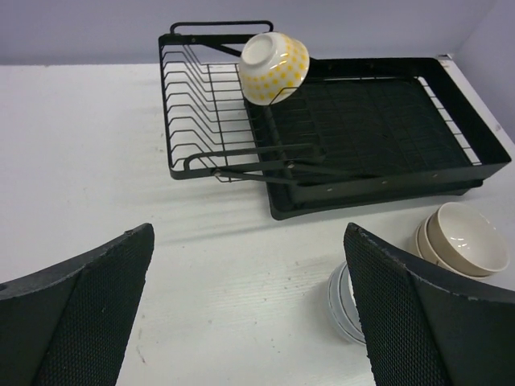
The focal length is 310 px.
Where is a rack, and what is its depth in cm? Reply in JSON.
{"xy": [372, 130], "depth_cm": 64.2}
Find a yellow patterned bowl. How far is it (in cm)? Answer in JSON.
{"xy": [274, 59], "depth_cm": 44.7}
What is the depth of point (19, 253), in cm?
45.4
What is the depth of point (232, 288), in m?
0.472
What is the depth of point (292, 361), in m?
0.433
